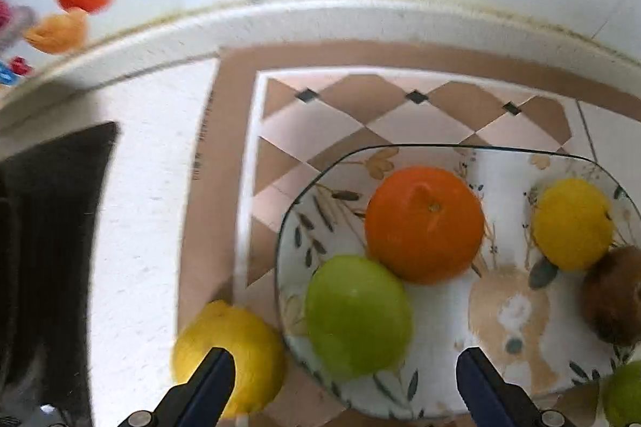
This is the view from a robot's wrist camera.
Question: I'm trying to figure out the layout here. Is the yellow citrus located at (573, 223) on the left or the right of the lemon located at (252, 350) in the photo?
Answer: Right.

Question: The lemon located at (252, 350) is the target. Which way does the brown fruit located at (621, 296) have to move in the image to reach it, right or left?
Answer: Left.

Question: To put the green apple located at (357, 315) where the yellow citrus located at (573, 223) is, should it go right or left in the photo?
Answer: Right.

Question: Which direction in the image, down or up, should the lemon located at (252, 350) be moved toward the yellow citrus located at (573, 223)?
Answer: Up.

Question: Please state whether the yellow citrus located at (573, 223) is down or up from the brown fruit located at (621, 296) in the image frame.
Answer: Up.

